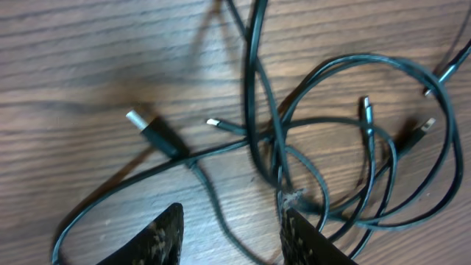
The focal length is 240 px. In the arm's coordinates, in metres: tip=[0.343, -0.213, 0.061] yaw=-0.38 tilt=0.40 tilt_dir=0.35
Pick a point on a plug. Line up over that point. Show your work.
Plug: pixel (164, 139)
Going straight down, the gripper lands at: (203, 164)
Gap right in the picture ≈ -0.024 m
Gap up in the picture ≈ 0.020 m
Picture right, in the arm's axes = (cos(yaw), sin(yaw)) = (cos(-0.38), sin(-0.38)) = (0.929, -0.371)
Picture up, in the arm's axes = (-sin(yaw), cos(yaw)) = (0.371, 0.929)
Move = gap right × picture right + gap up × picture up = -0.024 × (0.929, -0.371) + 0.020 × (0.371, 0.929) = (-0.015, 0.027) m
New position = tip + move = (0.343, -0.213) + (-0.015, 0.027) = (0.328, -0.186) m
Distance to move = √((-0.015)² + 0.027²) = 0.031 m
Lined up before moving (within 0.02 m)? 0.031 ≥ 0.02, so no
